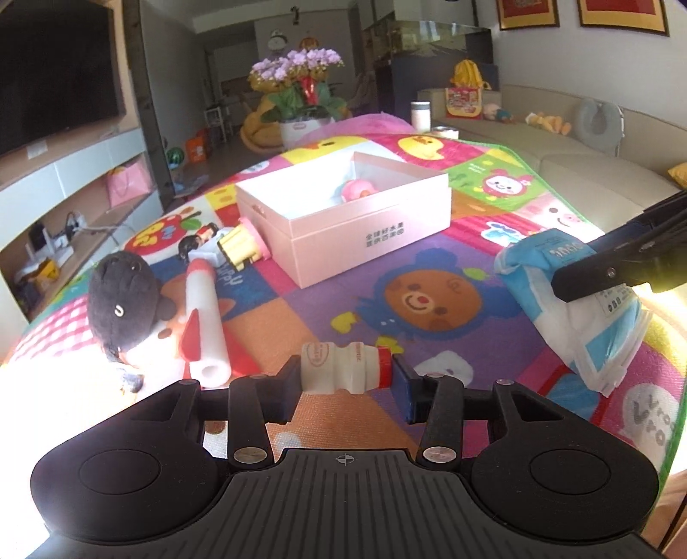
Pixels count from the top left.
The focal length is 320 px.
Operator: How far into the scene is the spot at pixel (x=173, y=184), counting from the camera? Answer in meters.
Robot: 2.514
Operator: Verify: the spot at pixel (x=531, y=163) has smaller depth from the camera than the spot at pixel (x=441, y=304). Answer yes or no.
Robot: no
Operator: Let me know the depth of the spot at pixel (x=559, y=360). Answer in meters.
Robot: 0.189
